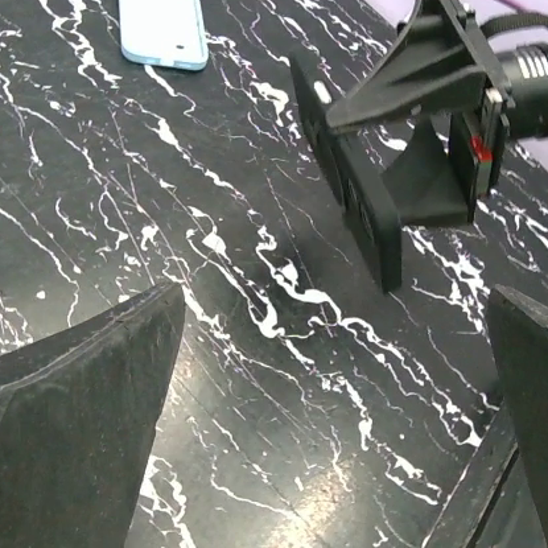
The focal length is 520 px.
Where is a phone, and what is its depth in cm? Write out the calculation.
Pixel: (161, 23)
Endpoints: (120, 13), (201, 8)
Span in the image = sqrt((201 - 120)**2 + (13 - 8)**2) = 81 px
Real span ~ 8.2 cm
Distance = focal length * real span / span in the image = 520 * 8.2 / 81 = 52.6 cm
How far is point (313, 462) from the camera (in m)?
0.340
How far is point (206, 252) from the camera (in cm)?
38.8
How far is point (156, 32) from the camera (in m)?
0.481
